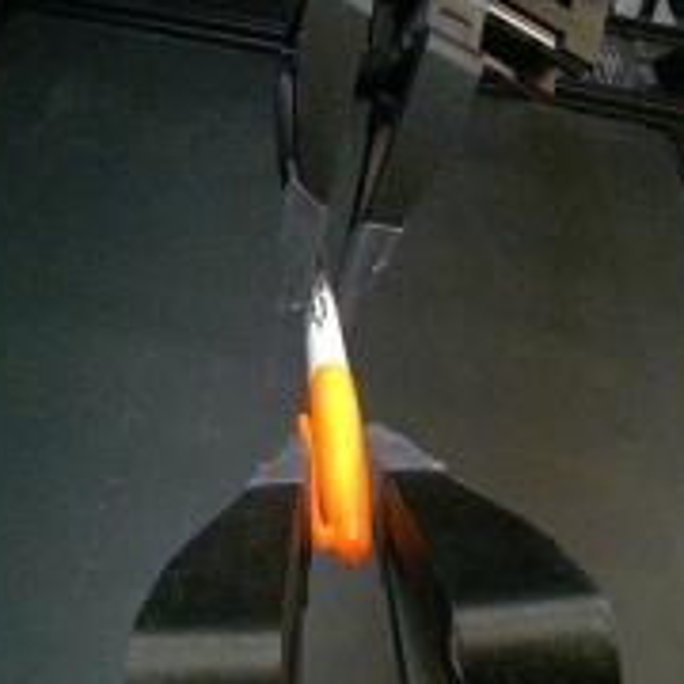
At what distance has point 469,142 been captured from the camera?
61.7cm

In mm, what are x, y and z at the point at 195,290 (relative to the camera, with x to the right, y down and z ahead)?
(-112, -29, 451)

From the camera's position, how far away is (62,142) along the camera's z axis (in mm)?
529

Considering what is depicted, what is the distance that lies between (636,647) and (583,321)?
0.206m

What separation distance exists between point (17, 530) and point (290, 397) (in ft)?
0.587

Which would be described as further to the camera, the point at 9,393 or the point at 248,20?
the point at 248,20

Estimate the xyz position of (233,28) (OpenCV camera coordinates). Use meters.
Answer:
(-0.123, -0.265, 0.672)

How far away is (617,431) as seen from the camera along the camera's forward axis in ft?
1.418

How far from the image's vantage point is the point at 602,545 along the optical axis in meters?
0.379

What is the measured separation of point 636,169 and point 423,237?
26.4 centimetres

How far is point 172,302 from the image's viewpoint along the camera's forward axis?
1.447ft

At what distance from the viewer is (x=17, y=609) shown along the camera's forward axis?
0.306 meters

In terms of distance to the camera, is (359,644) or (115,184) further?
(115,184)

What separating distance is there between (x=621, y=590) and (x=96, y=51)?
23.90 inches

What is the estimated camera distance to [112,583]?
0.322 m

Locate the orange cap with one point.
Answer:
(332, 473)

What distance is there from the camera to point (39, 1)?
656 millimetres

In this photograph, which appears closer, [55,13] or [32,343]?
[32,343]
